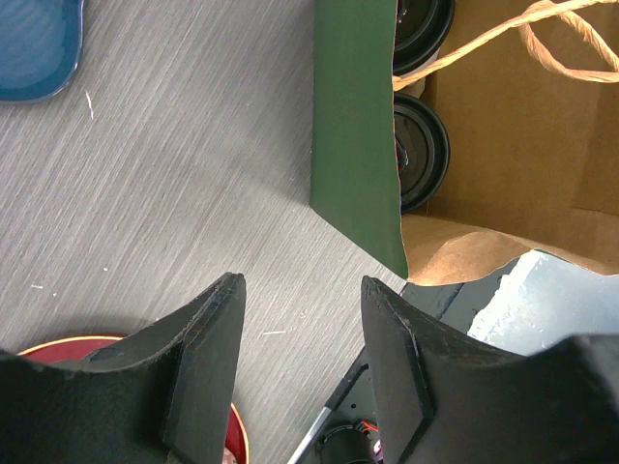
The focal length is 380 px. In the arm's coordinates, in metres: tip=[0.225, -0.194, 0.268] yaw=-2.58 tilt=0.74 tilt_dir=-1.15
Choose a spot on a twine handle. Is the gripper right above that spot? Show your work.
Twine handle: at (592, 38)
Where the gripper would land: (271, 217)
Gap right in the image ≈ 0.122 m
Gap up in the image ≈ 0.098 m
Image right, in the arm's axes = (cos(yaw), sin(yaw)) = (cos(-2.58), sin(-2.58)) = (-0.846, -0.533)
Image up, in the arm's axes = (-sin(yaw), cos(yaw)) = (0.533, -0.846)
Move = gap right * image right + gap up * image up = 0.122 * (-0.846, -0.533) + 0.098 * (0.533, -0.846) = (-0.051, -0.148) m
Goal = tip + move = (0.225, -0.194) + (-0.051, -0.148) = (0.174, -0.342) m
Length of the move = sqrt((-0.051)^2 + (-0.148)^2) = 0.157 m
Lined up (within 0.02 m)? 0.157 >= 0.02, so no
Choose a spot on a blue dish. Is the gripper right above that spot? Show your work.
Blue dish: at (42, 31)
Where the gripper would land: (271, 217)
Gap right in the image ≈ -0.198 m
Gap up in the image ≈ 0.165 m
Image right, in the arm's axes = (cos(yaw), sin(yaw)) = (cos(-2.58), sin(-2.58)) = (-0.846, -0.533)
Image up, in the arm's axes = (-sin(yaw), cos(yaw)) = (0.533, -0.846)
Move = gap right * image right + gap up * image up = -0.198 * (-0.846, -0.533) + 0.165 * (0.533, -0.846) = (0.255, -0.034) m
Goal = tip + move = (0.225, -0.194) + (0.255, -0.034) = (0.480, -0.228) m
Length of the move = sqrt(0.255^2 + (-0.034)^2) = 0.257 m
Lined up (within 0.02 m)? 0.257 >= 0.02, so no
